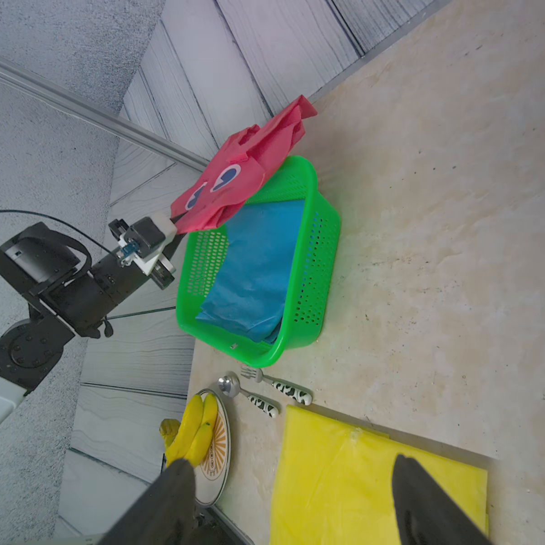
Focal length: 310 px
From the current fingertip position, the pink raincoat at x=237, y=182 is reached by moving 78 millimetres left, 24 millimetres up and 348 millimetres forward.
